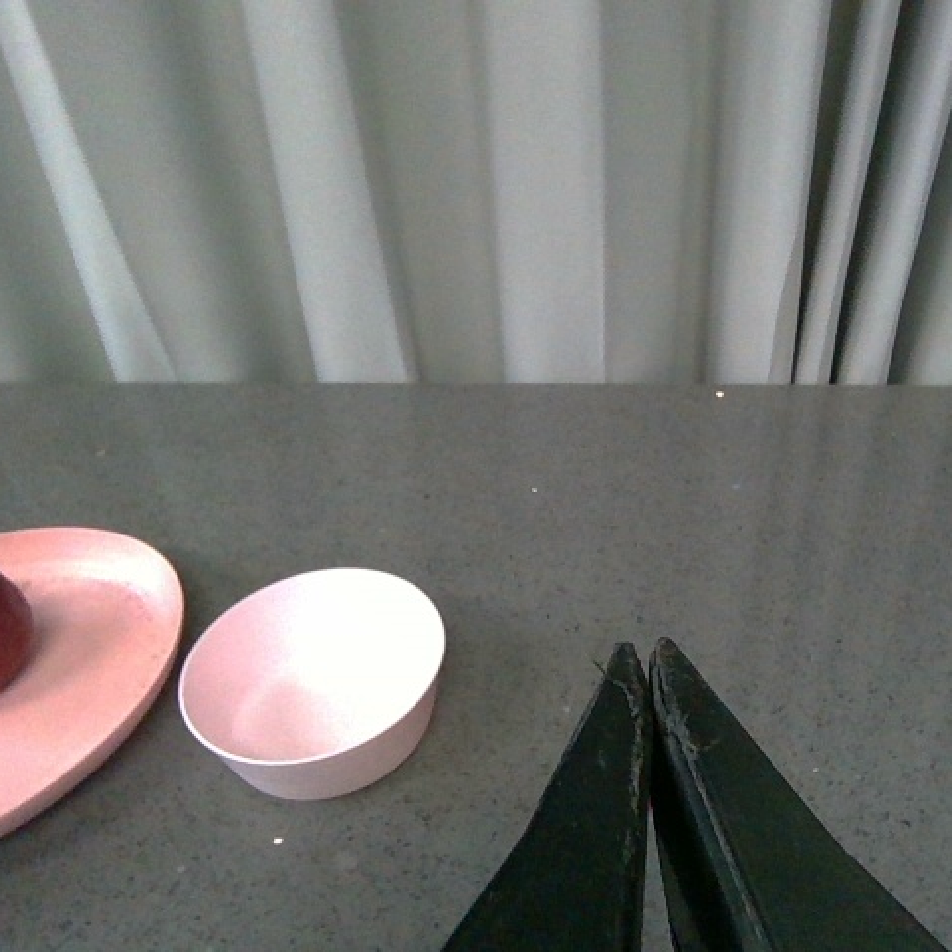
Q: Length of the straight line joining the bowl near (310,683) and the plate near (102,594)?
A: about 15.8 centimeters
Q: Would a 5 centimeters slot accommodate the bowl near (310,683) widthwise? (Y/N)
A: N
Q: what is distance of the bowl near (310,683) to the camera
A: about 40.6 centimeters
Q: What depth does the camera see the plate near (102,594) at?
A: about 46.2 centimeters
